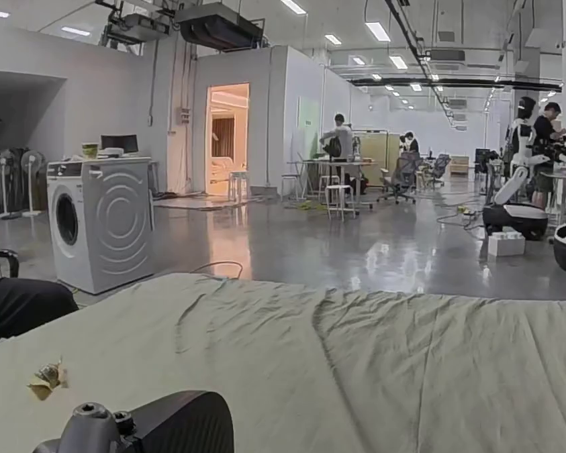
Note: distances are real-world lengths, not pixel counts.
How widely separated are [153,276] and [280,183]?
4.41m

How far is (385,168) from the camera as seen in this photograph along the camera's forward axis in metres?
6.51

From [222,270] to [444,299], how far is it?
2.44m

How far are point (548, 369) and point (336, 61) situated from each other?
804.5 centimetres

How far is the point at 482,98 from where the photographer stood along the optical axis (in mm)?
6100

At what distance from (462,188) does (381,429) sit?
6454 millimetres

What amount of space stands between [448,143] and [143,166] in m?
5.58

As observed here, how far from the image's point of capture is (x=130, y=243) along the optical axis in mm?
2606

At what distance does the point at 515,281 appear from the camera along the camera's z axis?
2300 millimetres

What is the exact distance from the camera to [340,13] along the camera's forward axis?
694.9cm

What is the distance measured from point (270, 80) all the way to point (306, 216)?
3005 mm

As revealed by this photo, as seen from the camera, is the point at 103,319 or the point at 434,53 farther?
the point at 434,53

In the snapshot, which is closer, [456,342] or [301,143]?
[456,342]

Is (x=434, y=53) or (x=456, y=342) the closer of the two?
(x=456, y=342)

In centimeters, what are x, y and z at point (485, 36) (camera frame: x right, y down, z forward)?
(378.5, -391.5, 628.2)

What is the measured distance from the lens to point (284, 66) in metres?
6.80

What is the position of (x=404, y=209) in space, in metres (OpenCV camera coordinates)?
(1.854, -0.269, 5.675)

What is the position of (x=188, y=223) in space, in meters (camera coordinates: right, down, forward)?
(-1.319, -0.040, 5.308)

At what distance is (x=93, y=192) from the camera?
2294 millimetres

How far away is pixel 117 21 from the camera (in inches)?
248.69

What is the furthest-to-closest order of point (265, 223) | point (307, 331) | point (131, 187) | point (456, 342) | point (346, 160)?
point (346, 160), point (265, 223), point (131, 187), point (307, 331), point (456, 342)

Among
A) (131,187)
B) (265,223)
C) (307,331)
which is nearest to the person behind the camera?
(307,331)

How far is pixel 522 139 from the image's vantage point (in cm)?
318.1
